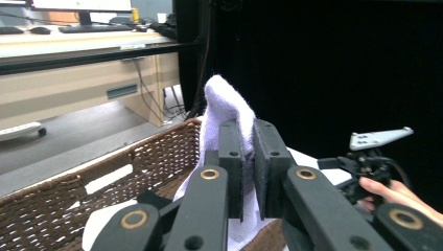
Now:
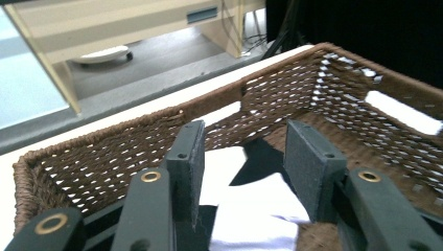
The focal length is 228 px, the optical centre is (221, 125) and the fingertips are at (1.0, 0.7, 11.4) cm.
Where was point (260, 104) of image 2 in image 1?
[149, 164]
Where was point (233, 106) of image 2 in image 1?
[126, 168]
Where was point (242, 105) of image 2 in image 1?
[134, 166]
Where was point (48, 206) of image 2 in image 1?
out of view
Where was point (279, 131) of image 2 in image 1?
[170, 184]
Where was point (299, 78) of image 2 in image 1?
[179, 143]
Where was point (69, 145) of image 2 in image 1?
out of view
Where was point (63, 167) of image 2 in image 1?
out of view
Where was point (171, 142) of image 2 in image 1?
[70, 203]
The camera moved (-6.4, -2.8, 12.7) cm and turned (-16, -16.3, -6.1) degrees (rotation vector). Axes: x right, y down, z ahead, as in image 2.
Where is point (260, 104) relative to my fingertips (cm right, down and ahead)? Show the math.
Same point in image 1: (149, 164)
Lens distortion: small
Without the rotation = (149, 164) rotated by (16, 16.3, 6.1) degrees = (216, 95)
Parallax in x = 216 − 260 = -44 px
Pixels from centre = 216 − 221 = -5 px
Depth = (focal length × move right − pixels from centre × move ahead) ÷ parallax = (228 × (-6.4) − (-5) × 12.7) ÷ (-44) = (-1459.2 − (-63.5)) ÷ (-44) = -1395.7 ÷ (-44) = 31.7 cm
Right of the camera = (x − centre x) × depth ÷ focal length = (260 − 221) × 31.7 ÷ 228 = 5.4 cm
Down from the camera = (y − centre y) × depth ÷ focal length = (104 − 125) × 31.7 ÷ 228 = -2.9 cm
Offset = (right, down, depth) − fingertips = (5.4, -2.9, 31.7) − (1.0, 0.7, 11.4) = (4.4, -3.6, 20.3) cm
Between the fingers? no
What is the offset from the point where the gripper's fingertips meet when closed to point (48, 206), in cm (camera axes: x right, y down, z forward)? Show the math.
Same point in image 1: out of view, so can't triangulate
Depth ≈ 18.8 cm
Right of the camera ≈ -14.5 cm
Down from the camera ≈ 6.8 cm
Offset = (right, down, depth) − fingertips = (-14.5, 6.8, 18.8) − (1.0, 0.7, 11.4) = (-15.5, 6.1, 7.4) cm
Between the fingers? no
